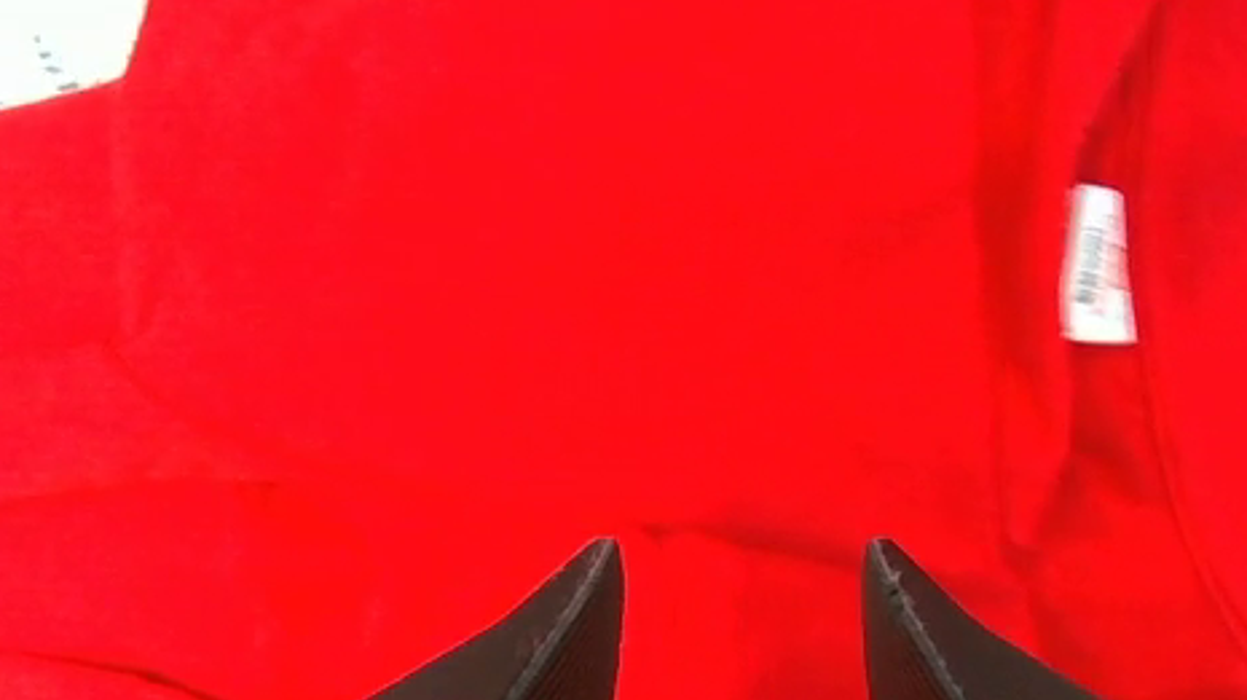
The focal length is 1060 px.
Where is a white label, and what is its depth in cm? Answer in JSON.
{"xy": [1098, 269], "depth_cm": 17.7}
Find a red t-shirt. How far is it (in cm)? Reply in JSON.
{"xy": [583, 159], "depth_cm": 19.3}
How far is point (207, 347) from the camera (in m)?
0.223
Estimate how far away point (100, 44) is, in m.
0.230
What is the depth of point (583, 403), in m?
0.210
